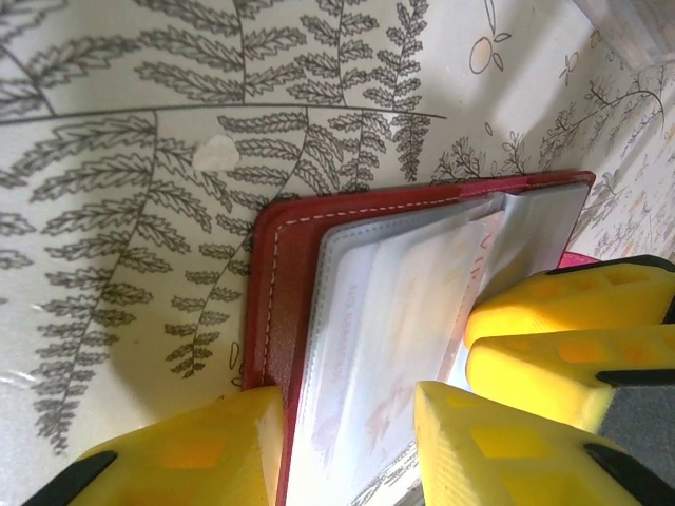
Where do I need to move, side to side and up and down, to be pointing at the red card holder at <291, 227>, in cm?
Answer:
left 1.1 / up 4.4
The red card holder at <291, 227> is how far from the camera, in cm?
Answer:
7.4
